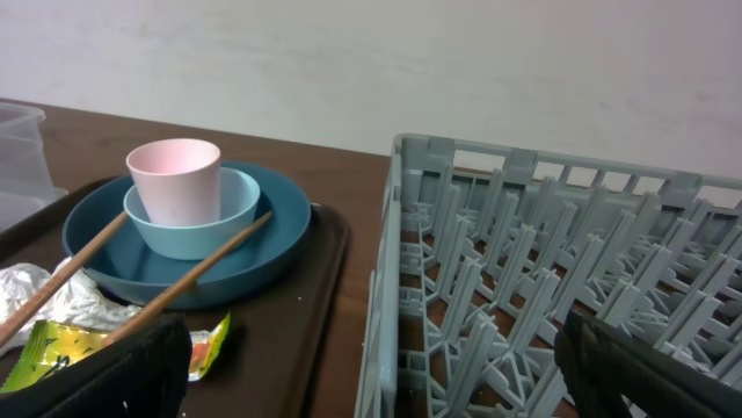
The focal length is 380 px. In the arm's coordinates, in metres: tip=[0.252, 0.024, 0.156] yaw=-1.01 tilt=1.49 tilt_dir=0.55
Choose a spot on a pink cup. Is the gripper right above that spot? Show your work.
Pink cup: at (174, 164)
Where the gripper would land: below the picture
Offset right in the picture ≈ -0.175 m
Offset up in the picture ≈ 0.255 m
Picture right, in the arm's axes = (cos(yaw), sin(yaw)) = (cos(-1.01), sin(-1.01)) = (0.532, -0.847)
Picture up, in the arm's axes = (-sin(yaw), cos(yaw)) = (0.847, 0.532)
Move = offset right × picture right + offset up × picture up = -0.175 × (0.532, -0.847) + 0.255 × (0.847, 0.532) = (0.123, 0.284) m
Goal = tip + move = (0.252, 0.024) + (0.123, 0.284) = (0.375, 0.308) m
Length of the move = √(0.123² + 0.284²) = 0.309 m
Lined up (within 0.02 m)? 0.309 ≥ 0.02, so no
